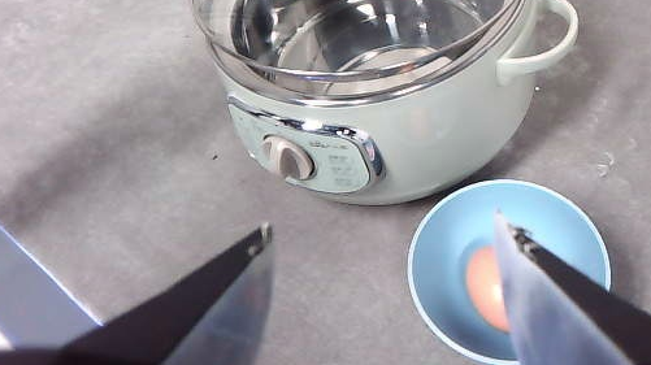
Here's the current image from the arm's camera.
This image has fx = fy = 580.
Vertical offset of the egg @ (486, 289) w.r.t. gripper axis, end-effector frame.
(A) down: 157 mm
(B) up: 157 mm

A

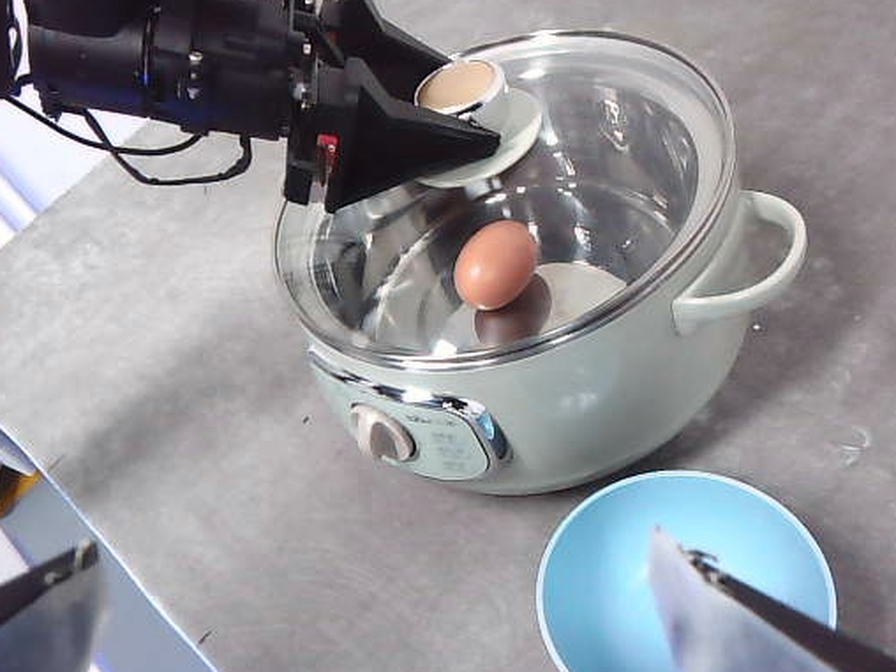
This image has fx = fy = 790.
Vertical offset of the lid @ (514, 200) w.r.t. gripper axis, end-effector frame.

up: 15 mm

